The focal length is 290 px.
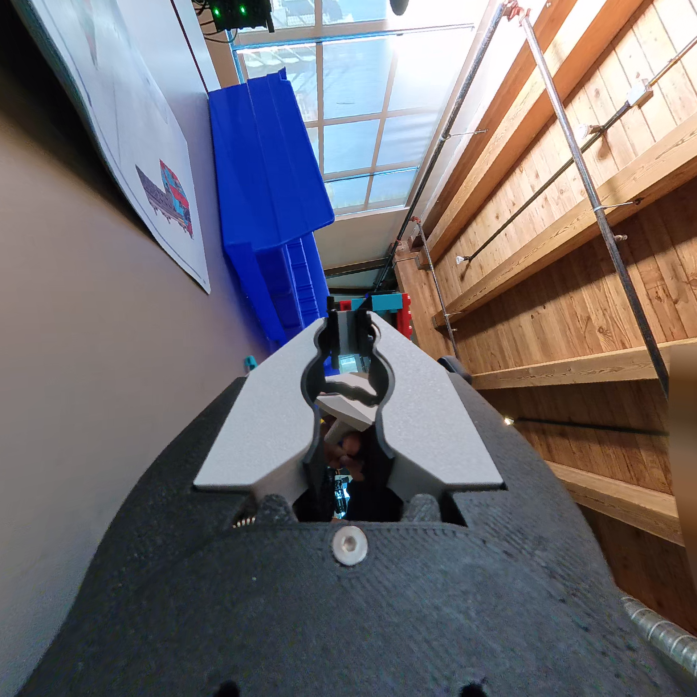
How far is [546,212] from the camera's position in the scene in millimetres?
2956

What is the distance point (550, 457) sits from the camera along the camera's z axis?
11.822 feet

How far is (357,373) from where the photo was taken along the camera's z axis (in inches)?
12.96

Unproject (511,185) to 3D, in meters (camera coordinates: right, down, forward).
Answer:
(1.851, -1.855, 3.324)

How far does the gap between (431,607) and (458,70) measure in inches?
154.32

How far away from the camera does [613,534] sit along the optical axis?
9.895 feet

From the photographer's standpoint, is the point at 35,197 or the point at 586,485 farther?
the point at 586,485

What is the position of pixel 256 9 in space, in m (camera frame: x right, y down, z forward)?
(-0.311, -1.145, 0.987)

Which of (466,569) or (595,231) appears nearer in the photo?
(466,569)

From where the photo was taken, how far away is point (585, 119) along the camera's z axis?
7.861 feet

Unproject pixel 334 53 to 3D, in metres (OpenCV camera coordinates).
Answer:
(-0.119, -2.455, 2.431)

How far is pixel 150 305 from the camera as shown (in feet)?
0.398

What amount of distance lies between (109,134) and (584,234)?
10.429 ft

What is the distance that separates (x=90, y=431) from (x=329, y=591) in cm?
7.5

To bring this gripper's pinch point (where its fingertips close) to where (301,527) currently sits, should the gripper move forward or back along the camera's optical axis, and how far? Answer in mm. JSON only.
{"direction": "back", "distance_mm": 100}

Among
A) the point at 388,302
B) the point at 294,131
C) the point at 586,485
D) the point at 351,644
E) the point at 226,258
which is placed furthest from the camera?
the point at 586,485

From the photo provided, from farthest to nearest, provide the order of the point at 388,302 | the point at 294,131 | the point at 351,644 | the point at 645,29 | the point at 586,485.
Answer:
1. the point at 586,485
2. the point at 645,29
3. the point at 294,131
4. the point at 388,302
5. the point at 351,644

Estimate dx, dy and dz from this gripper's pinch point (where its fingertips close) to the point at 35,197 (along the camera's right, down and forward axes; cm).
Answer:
(-8.2, -2.3, -7.6)

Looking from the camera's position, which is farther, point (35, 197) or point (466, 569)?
point (35, 197)

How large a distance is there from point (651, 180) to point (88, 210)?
9.154 feet

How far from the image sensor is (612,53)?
211.8 cm

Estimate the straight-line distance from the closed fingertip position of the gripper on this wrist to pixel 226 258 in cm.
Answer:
18.5

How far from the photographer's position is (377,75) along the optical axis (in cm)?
267.5

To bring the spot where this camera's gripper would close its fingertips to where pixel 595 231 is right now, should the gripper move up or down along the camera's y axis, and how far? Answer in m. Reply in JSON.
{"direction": "up", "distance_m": 0.935}

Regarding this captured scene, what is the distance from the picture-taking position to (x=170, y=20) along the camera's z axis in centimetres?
26.3

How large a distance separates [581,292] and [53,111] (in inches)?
139.22

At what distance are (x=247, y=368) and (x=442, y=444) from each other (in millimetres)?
221
